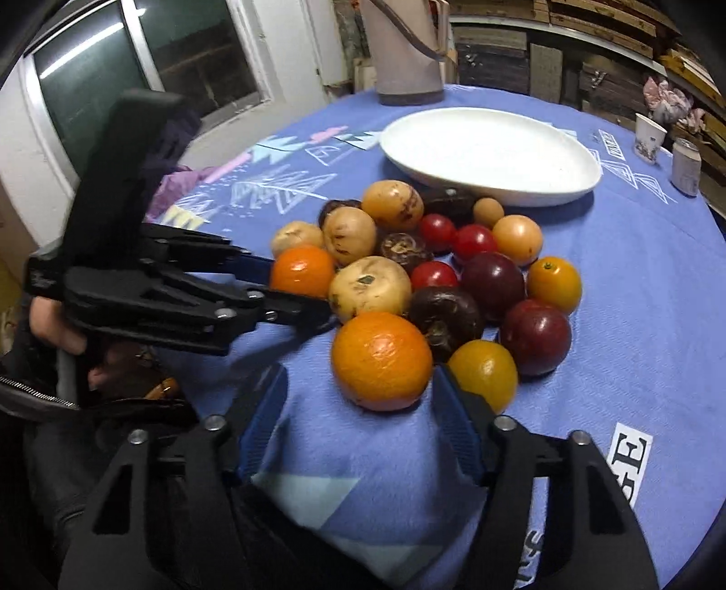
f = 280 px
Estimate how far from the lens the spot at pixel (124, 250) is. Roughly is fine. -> 4 inches
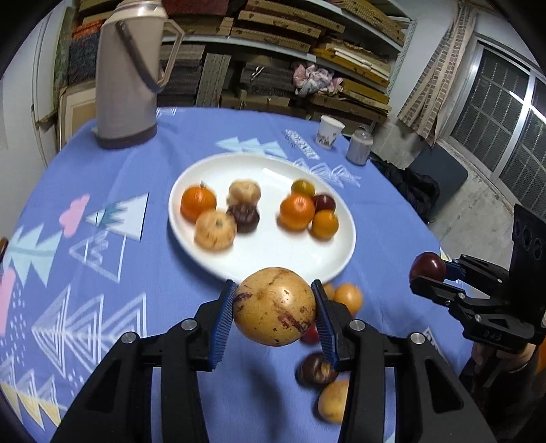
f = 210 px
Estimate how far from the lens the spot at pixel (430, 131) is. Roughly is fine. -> 39 inches
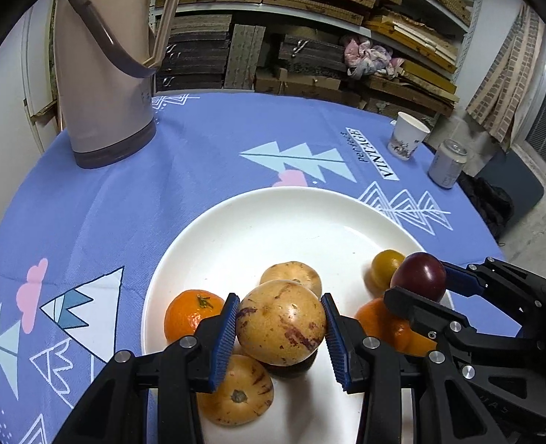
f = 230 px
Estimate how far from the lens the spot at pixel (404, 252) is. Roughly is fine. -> 8 inches
